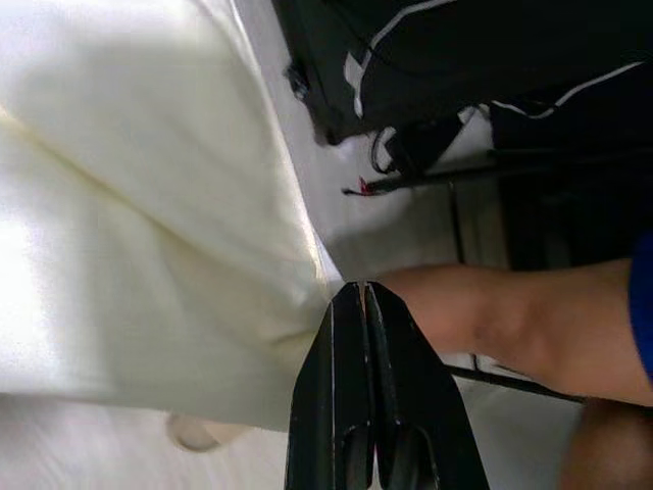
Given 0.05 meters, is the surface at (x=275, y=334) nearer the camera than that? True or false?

False

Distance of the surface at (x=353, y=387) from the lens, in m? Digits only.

0.071

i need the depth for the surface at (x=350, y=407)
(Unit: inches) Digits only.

2.7

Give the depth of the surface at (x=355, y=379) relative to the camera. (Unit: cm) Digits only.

7.3

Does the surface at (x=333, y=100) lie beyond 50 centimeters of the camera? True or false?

True

